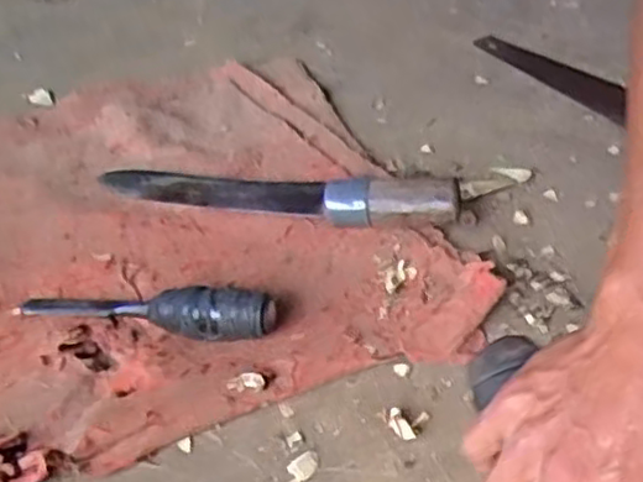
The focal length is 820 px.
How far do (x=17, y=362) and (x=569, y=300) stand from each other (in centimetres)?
39.9

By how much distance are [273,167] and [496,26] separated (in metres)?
0.36

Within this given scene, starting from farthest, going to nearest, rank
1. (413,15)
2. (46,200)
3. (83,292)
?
(413,15), (46,200), (83,292)

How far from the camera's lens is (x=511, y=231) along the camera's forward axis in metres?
0.67

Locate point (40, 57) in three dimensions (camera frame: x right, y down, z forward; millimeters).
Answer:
(-325, -213, 964)

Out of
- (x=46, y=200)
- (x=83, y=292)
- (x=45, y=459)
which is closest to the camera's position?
(x=45, y=459)

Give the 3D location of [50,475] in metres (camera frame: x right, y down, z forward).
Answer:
(-0.169, 0.146, 0.517)

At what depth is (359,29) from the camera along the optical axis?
3.005ft

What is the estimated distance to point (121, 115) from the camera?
80.6 cm

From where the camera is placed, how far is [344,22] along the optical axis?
94.7 centimetres

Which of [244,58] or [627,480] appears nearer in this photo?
[627,480]

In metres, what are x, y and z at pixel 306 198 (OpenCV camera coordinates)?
(-0.013, -0.035, 0.677)

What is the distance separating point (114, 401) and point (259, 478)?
0.11m

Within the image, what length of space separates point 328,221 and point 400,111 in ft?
0.61

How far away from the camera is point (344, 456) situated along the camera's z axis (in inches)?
20.60

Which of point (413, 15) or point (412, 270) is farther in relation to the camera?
point (413, 15)

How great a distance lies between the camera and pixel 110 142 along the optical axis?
783mm

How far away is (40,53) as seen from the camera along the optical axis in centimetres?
96.8

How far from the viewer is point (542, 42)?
90.5 cm

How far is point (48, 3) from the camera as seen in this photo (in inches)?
41.82

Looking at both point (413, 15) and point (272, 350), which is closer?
point (272, 350)

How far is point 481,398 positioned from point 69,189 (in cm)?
47.1

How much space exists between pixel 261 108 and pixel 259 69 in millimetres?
75
